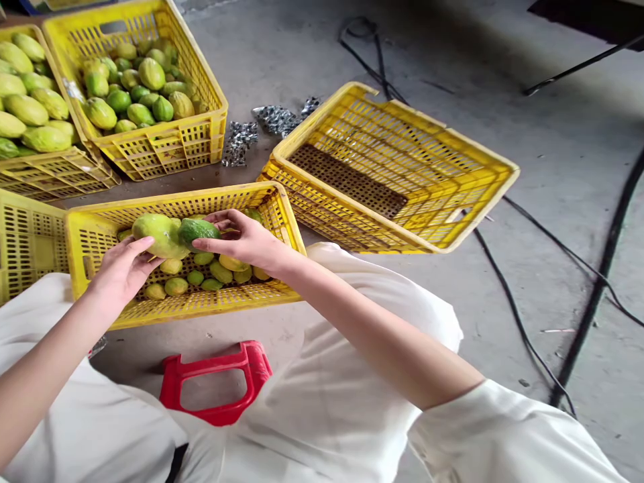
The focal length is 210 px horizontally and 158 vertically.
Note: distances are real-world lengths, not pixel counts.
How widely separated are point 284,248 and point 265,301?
27.6 cm

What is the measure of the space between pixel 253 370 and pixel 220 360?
9.1 cm

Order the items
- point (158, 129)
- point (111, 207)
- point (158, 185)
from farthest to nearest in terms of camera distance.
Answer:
point (158, 185) > point (158, 129) > point (111, 207)

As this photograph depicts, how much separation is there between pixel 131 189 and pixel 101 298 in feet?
2.024

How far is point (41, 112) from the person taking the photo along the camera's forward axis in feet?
0.738

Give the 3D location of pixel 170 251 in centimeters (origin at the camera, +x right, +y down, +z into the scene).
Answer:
(-17.5, 1.7, 21.6)

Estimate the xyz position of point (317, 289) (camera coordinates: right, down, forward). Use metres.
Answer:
(-0.004, 0.060, 0.222)

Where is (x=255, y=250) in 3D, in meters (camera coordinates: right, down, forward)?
(-0.059, 0.011, 0.204)

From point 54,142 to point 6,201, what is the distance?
0.222 metres

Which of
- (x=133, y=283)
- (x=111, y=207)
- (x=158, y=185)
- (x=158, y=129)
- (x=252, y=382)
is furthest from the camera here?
(x=158, y=185)

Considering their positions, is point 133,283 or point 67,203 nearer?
point 133,283

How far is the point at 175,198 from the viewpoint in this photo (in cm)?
37.2

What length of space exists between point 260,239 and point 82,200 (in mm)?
761

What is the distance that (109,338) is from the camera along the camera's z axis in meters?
0.450

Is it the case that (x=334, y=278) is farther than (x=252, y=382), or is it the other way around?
(x=252, y=382)

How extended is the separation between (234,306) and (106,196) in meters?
0.654

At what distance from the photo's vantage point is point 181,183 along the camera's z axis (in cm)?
60.0

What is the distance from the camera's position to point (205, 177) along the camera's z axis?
642 millimetres

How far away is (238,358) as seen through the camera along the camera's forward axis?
53.6 cm

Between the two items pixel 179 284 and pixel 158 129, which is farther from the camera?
pixel 179 284

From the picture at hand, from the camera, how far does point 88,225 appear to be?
321 mm

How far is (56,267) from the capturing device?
337 millimetres

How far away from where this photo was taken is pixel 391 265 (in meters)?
0.905
